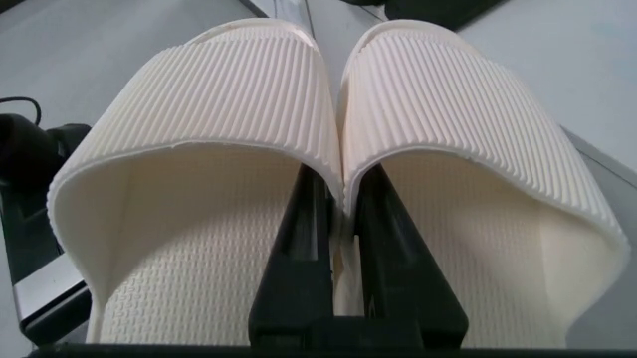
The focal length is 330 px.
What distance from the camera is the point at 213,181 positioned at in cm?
13.8

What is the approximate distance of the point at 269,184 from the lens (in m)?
0.14

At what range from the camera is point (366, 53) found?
0.473 feet

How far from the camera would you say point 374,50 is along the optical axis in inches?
5.58

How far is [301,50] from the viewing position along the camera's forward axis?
0.14 metres

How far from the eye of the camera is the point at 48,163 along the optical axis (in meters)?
0.44

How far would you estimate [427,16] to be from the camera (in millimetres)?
301

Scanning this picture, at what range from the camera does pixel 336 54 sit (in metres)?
0.45

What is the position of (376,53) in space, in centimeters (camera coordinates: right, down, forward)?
(2.6, -5.3, 13.8)

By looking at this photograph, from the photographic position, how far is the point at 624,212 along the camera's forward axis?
23.4 centimetres

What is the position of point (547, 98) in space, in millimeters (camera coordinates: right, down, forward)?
(190, -63, 261)

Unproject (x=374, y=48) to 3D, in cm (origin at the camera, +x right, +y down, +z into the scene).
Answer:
(2.6, -5.7, 14.3)
